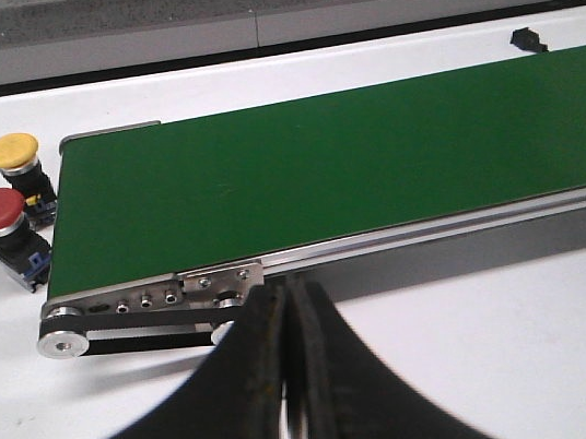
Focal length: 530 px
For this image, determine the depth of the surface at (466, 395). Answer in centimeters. roughly 34.1 centimeters
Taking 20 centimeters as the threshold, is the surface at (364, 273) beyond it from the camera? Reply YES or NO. YES
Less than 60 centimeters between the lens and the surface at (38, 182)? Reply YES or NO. YES
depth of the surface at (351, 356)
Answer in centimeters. roughly 8.7 centimeters
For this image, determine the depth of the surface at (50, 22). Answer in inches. roughly 21.0 inches
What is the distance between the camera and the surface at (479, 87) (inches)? roughly 17.1 inches
